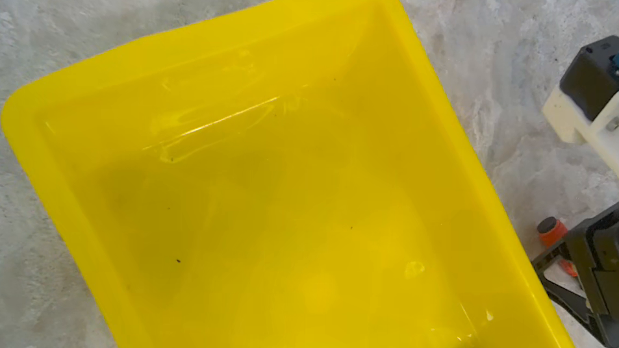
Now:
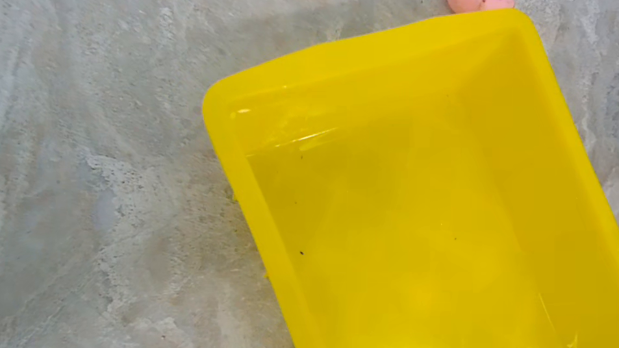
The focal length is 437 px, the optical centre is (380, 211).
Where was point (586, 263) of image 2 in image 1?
[476, 239]
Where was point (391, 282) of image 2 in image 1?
[282, 280]
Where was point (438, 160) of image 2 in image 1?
[328, 147]
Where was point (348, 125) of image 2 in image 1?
[223, 120]
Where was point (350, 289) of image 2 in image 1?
[236, 292]
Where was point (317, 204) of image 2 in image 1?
[193, 208]
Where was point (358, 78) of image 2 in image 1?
[201, 69]
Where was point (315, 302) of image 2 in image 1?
[197, 310]
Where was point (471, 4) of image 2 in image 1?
out of view
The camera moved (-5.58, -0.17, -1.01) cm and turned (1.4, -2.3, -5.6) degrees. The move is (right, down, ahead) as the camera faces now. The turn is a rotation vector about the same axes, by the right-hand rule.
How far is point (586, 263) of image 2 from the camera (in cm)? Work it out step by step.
Same point in image 1: (476, 239)
Lens distortion: small
Without the rotation = (476, 239) rotated by (-1.4, 2.3, 5.6) degrees = (491, 260)
Shift in x = 491 − 586 = -95 px
Pixels from centre = 491 − 380 = 111 px
Depth = (focal length × move right − pixels from centre × move ahead) / shift = (437 × (-5.58) − 111 × (-1.01)) / (-95) = (-2438.46 − (-112.11)) / (-95) = -2326.35 / (-95) = 24.5 cm
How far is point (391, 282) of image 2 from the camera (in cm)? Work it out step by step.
Same point in image 1: (282, 280)
Lens distortion: small
Without the rotation = (282, 280) rotated by (-1.4, 2.3, 5.6) degrees = (293, 281)
Shift in x = 293 − 391 = -98 px
Pixels from centre = 293 − 380 = -87 px
Depth = (focal length × move right − pixels from centre × move ahead) / shift = (437 × (-5.58) − (-87) × (-1.01)) / (-98) = (-2438.46 − 87.87) / (-98) = -2526.33 / (-98) = 25.8 cm
